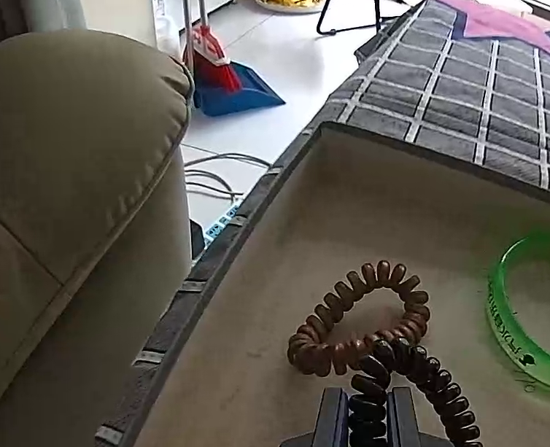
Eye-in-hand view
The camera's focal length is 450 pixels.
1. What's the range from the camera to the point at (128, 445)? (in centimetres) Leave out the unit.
12.0
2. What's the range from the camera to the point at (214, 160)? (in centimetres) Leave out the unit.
112.5
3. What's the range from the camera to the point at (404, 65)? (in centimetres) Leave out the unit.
32.7
